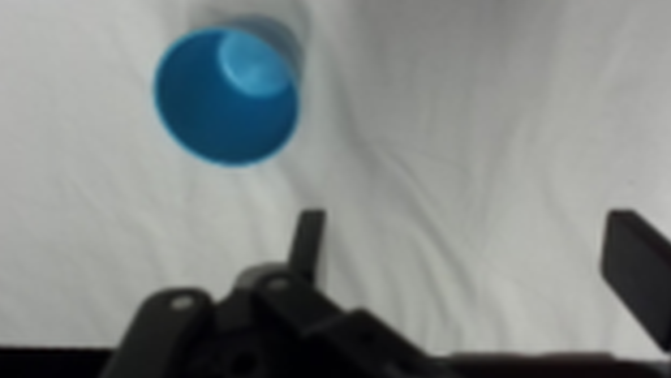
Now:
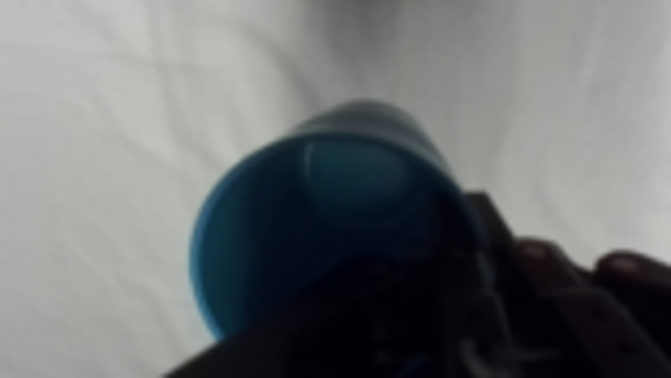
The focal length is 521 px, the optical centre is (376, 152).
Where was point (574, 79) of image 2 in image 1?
[596, 77]
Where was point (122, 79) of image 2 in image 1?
[139, 14]
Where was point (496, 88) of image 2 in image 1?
[517, 75]
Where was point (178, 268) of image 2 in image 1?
[174, 210]
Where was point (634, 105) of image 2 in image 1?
[651, 111]
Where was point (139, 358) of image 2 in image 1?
[127, 291]
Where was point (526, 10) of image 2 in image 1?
[560, 0]
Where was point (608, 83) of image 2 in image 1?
[629, 86]
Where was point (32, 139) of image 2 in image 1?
[41, 63]
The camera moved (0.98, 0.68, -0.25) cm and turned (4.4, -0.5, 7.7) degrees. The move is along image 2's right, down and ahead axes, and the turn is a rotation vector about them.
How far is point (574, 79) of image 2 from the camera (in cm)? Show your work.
Match in image 1: (596, 77)
Lens distortion: small
With the camera's turn undone = (596, 77) rotated by (-4.4, 0.5, -7.7) degrees = (590, 88)
Parallax in x = 590 - 574 = 16 px
Pixels from centre = 590 - 376 = 214 px
Depth = (focal length · move right - pixels from centre · move ahead) / parallax = (521 · 0.98 - 214 · (-0.25)) / 16 = (510.58 - (-53.5)) / 16 = 564.08 / 16 = 35.3 cm
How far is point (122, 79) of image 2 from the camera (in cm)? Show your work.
Match in image 1: (139, 14)
Lens distortion: small
With the camera's turn undone = (139, 14) rotated by (-4.4, 0.5, -7.7) degrees = (135, 88)
Parallax in x = 135 - 122 = 13 px
Pixels from centre = 135 - 376 = -241 px
Depth = (focal length · move right - pixels from centre · move ahead) / parallax = (521 · 0.98 - (-241) · (-0.25)) / 13 = (510.58 - 60.25) / 13 = 450.33 / 13 = 34.6 cm
